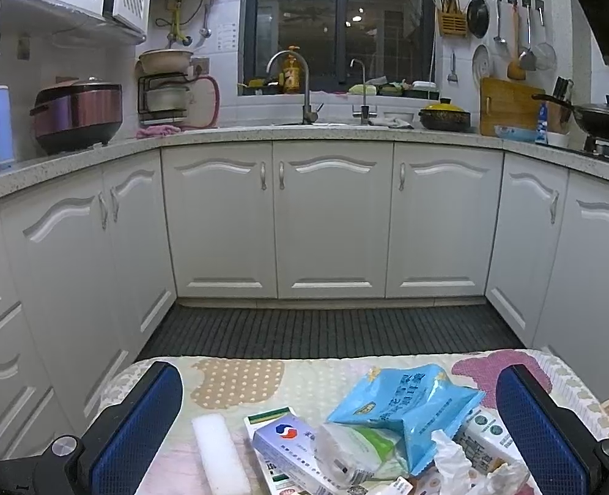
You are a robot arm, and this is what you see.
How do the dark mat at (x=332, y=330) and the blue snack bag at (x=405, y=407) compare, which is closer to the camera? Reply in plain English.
Should be the blue snack bag.
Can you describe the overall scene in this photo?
This is a kitchen with white cabinets around three sides, a sink under a dark window and utensils hanging on the wall. In the foreground, a patterned cloth surface holds a pile of packets and boxes, with two dark gripper fingers at the edges.
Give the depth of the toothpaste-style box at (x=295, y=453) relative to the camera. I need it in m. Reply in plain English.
That's 0.26 m.
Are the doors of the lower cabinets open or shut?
Shut
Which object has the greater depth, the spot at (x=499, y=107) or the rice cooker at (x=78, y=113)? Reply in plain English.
The spot at (x=499, y=107) is the farther one.
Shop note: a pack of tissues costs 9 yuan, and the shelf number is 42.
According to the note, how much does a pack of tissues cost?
A pack of tissues costs 9 yuan.
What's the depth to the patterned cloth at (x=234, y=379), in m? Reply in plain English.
0.42 m.
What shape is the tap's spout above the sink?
A curved arch
